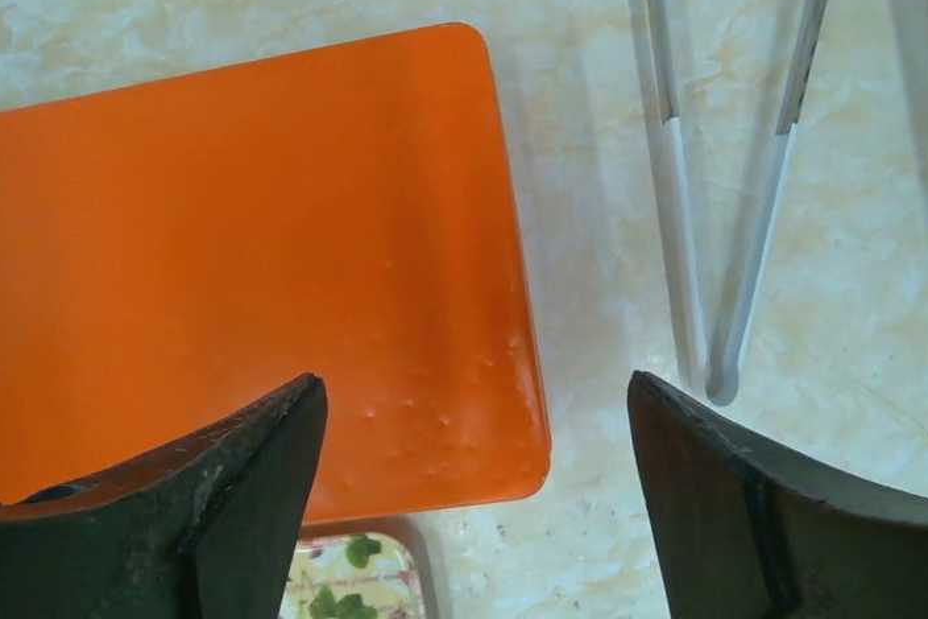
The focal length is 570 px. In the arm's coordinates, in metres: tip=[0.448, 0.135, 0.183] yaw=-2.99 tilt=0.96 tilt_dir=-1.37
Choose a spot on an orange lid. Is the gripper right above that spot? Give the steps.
Orange lid: pixel (230, 228)
Where the gripper would land: (496, 375)
Error right in the image ≈ -0.117 m
Error up in the image ≈ 0.063 m
Image right, in the arm's axes = (cos(yaw), sin(yaw)) = (cos(-2.99), sin(-2.99)) = (-0.989, -0.151)
Image up, in the arm's axes = (-sin(yaw), cos(yaw)) = (0.151, -0.989)
Move = error right · image right + error up · image up = -0.117 · (-0.989, -0.151) + 0.063 · (0.151, -0.989) = (0.125, -0.045) m
New position = tip + move = (0.448, 0.135) + (0.125, -0.045) = (0.573, 0.090) m
Length of the move = √(0.125² + (-0.045)²) = 0.133 m
Lined up (within 0.02 m)? 0.133 ≥ 0.02, so no
